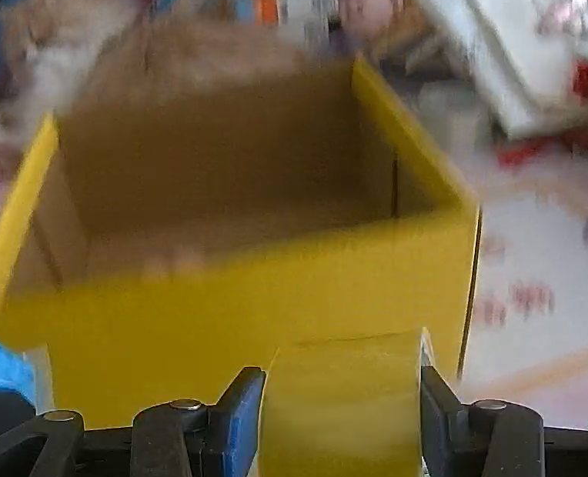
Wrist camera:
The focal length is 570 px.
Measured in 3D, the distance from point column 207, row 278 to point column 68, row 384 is 9.5 cm.
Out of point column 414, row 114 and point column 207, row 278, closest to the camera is point column 207, row 278.
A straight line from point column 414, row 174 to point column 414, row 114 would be 34.1 cm long.
